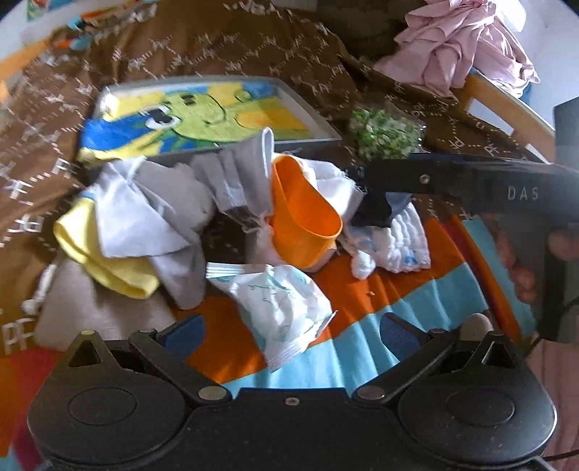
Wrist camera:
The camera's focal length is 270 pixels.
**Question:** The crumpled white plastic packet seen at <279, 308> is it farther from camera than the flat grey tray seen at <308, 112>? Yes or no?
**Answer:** no

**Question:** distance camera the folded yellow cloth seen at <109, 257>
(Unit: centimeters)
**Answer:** 16.2 centimeters

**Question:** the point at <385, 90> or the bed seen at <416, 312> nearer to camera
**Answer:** the bed seen at <416, 312>

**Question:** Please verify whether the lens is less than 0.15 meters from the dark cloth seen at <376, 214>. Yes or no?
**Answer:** no

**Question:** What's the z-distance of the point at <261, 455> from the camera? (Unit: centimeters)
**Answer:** 4.1 centimeters

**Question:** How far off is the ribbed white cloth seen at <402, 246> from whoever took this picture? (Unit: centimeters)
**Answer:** 28.3 centimeters

